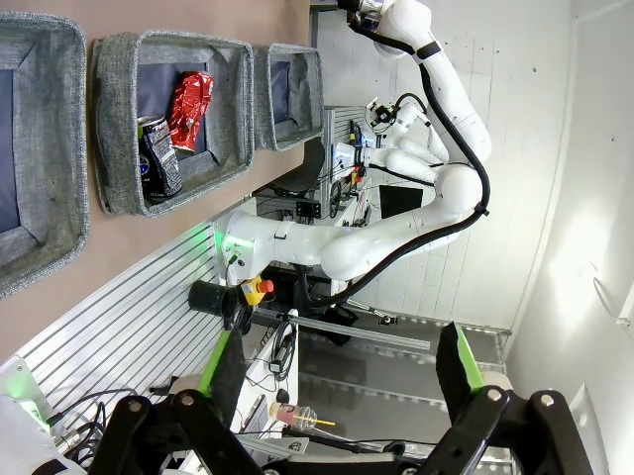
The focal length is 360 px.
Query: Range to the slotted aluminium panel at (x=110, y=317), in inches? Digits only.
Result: 23.6
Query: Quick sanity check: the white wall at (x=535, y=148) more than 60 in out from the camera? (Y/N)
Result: Y.
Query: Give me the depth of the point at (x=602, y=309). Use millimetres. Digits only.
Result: 1793
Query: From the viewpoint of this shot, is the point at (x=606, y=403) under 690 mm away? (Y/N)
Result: N.
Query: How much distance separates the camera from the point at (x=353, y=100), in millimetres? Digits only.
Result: 3432
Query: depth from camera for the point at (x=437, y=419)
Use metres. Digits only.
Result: 2.829
